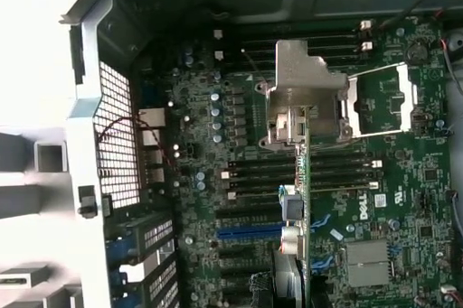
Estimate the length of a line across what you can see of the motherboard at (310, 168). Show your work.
True size ≈ 28.7 cm
Endpoints: (167, 177), (449, 160)
Apparent size = √((449 − 167)² + (177 − 160)²) = 283 px
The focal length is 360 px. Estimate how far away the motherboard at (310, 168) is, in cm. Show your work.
Depth = focal length × true size ÷ apparent size = 360 × 28.7 ÷ 283 = 36.5 cm
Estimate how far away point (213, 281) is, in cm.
36.4
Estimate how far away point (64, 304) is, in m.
0.356
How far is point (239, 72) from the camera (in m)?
0.355
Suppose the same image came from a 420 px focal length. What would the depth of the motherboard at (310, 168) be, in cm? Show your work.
Depth = focal length × true size ÷ apparent size = 420 × 28.7 ÷ 283 = 42.6 cm
